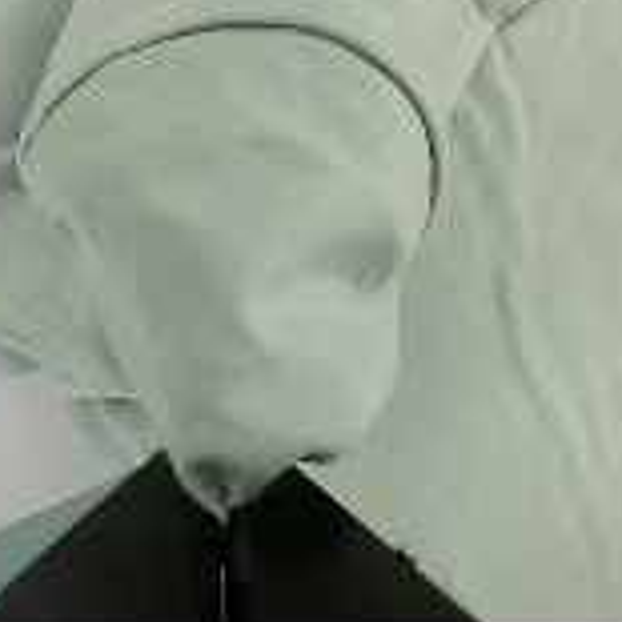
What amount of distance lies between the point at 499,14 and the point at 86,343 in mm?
171

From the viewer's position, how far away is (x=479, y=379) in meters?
0.336

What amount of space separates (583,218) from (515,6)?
0.264ft

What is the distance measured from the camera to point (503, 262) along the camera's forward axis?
33.6cm

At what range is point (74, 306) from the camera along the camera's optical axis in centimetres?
25.3

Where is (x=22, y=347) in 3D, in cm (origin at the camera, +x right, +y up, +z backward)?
(-7.6, -1.0, -24.8)

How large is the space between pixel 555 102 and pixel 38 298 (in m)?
0.191

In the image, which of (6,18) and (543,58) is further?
(543,58)

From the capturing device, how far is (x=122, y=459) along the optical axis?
0.272 metres

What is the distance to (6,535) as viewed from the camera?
0.841ft

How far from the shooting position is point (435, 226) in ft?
1.043

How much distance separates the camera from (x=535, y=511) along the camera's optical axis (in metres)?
0.359

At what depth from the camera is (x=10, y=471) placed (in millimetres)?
255

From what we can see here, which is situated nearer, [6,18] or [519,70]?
[6,18]

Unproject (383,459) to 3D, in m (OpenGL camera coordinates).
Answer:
(0.023, -0.049, -0.319)

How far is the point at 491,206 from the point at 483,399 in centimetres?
6.6

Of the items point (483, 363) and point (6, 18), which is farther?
point (483, 363)

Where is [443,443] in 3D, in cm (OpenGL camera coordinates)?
(4.5, -4.5, -33.2)

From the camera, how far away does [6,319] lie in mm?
246

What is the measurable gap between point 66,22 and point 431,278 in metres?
0.143

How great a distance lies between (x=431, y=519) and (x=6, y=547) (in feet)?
0.477
